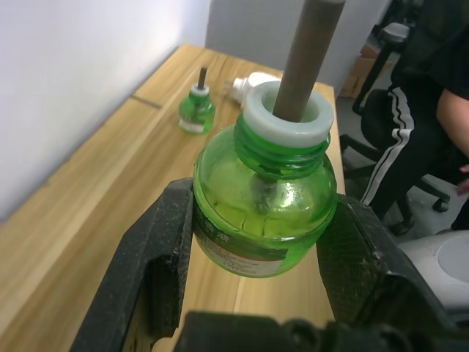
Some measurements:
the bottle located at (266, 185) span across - 4.0 centimeters
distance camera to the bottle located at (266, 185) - 7.4 centimeters
